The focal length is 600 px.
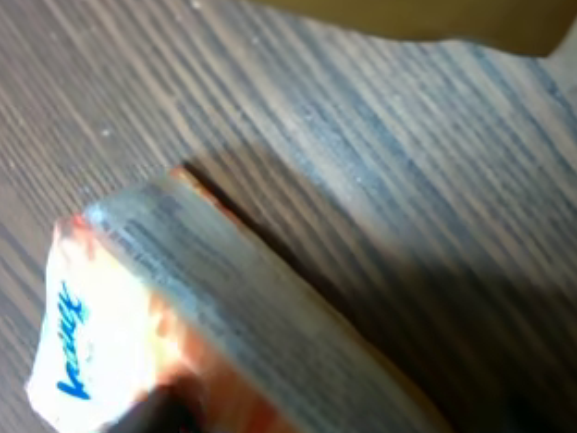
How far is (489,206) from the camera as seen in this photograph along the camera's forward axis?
3.28 inches

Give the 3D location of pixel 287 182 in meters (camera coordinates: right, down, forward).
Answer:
(0.000, -0.006, 0.104)

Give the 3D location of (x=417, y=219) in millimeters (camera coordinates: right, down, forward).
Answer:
(20, 0, 91)

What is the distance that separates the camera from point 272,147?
103mm

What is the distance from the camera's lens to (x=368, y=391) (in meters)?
0.094

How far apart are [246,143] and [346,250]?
2.6 cm

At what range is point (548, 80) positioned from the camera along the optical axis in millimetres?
73

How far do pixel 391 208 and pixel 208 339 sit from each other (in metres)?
0.034

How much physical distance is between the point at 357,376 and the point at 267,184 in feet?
0.118

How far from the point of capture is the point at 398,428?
0.091 metres

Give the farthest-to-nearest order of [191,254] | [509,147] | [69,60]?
[69,60] > [191,254] > [509,147]

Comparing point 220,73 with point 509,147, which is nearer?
point 509,147

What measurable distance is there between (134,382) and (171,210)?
0.029 meters

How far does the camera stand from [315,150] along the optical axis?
0.098m

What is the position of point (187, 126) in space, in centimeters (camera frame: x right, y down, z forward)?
(-1.8, -1.7, 11.3)

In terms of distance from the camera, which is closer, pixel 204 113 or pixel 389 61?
pixel 389 61

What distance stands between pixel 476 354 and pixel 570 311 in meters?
0.017

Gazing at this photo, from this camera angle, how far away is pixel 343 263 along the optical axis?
10.2 cm

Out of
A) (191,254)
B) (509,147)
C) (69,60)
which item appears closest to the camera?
(509,147)

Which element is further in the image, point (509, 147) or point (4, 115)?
point (4, 115)

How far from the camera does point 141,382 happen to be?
0.098 metres

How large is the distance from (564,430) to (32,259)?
13.0cm

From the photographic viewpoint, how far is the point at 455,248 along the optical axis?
0.291ft
